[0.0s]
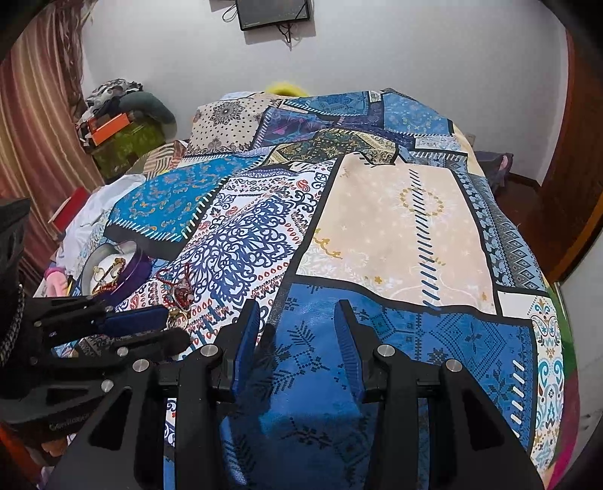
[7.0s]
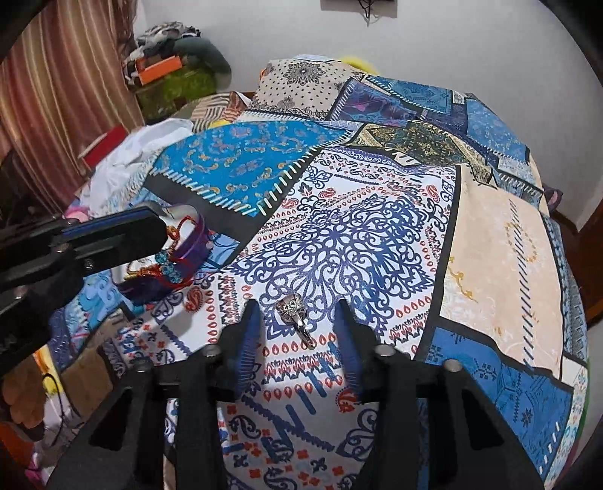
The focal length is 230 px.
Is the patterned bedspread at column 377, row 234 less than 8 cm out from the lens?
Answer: no
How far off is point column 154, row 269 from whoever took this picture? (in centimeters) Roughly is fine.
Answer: 15 cm
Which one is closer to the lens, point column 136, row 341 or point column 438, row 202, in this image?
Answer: point column 136, row 341
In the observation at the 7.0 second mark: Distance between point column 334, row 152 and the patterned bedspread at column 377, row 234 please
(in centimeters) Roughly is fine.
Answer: 15 cm
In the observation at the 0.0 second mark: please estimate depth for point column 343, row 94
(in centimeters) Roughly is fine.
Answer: 66 cm
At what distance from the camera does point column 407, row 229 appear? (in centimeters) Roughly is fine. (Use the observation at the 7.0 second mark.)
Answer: 15 cm
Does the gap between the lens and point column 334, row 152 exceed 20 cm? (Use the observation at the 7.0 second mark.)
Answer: yes
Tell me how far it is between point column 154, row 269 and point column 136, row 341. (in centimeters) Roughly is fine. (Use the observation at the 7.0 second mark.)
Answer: 6 cm
